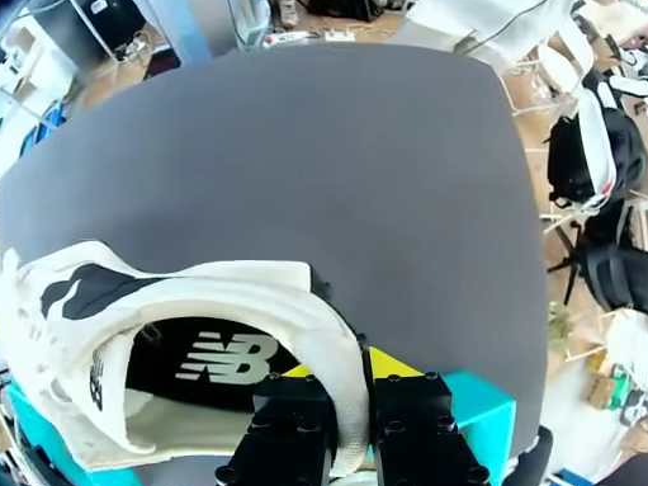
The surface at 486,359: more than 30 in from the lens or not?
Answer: no
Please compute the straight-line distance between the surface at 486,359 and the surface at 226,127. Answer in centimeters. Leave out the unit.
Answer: 61.4
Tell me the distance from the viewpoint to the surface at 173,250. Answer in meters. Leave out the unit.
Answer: 0.384
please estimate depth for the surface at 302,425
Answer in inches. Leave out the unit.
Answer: 2.8
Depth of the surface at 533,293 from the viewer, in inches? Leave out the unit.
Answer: 15.9
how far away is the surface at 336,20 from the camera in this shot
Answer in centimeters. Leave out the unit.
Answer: 126.9
